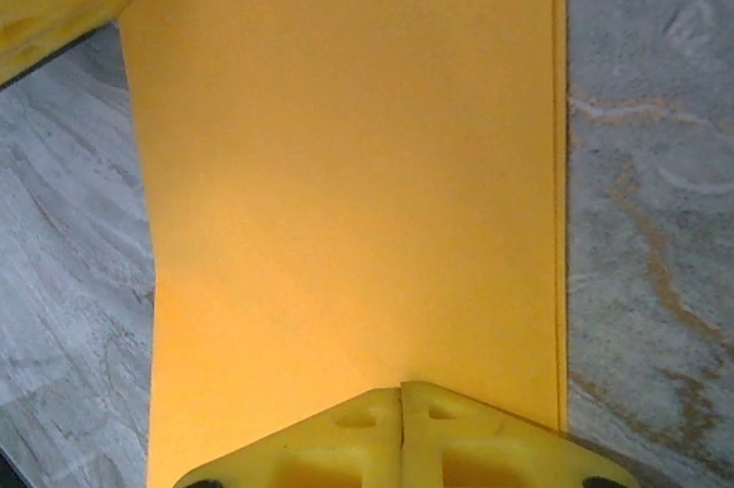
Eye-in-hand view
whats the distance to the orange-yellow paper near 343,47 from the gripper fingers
Something like 5.8cm.

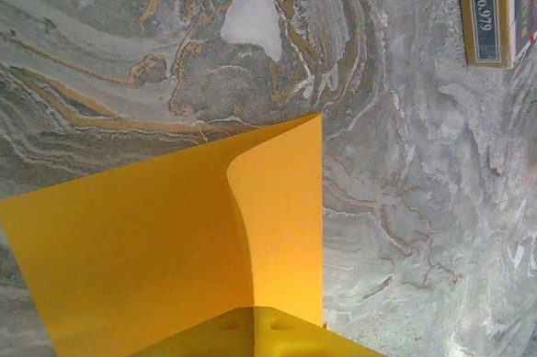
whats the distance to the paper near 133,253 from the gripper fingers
Something like 3.7cm.

